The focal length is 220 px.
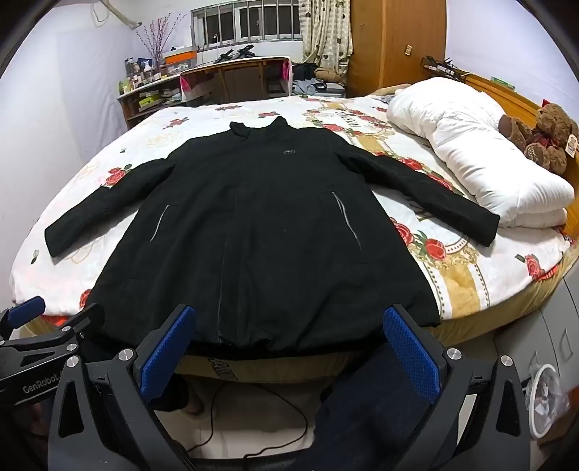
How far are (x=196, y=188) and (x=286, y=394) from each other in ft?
1.890

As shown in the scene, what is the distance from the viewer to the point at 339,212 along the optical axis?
0.369 m

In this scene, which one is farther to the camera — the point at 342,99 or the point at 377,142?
the point at 342,99

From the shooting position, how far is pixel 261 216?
0.364 m

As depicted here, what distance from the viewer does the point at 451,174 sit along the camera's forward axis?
1.883 feet

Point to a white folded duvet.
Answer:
[470, 152]

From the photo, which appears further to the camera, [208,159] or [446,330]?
[208,159]

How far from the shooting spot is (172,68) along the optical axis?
1396 millimetres

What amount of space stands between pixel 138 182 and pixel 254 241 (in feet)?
1.201

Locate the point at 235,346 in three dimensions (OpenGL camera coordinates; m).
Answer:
(-0.060, -0.117, -0.229)

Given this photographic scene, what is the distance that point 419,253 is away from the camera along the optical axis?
0.349 meters

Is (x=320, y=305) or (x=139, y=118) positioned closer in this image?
(x=320, y=305)

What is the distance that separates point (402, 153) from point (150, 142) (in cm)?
102.3

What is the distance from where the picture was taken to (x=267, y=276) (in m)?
0.287

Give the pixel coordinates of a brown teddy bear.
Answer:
(543, 133)

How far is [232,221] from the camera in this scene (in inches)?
14.10

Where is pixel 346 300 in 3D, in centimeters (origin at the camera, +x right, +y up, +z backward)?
(7.1, -6.9, -25.9)

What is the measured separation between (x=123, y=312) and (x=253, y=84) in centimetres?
195.9

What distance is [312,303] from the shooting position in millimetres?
258
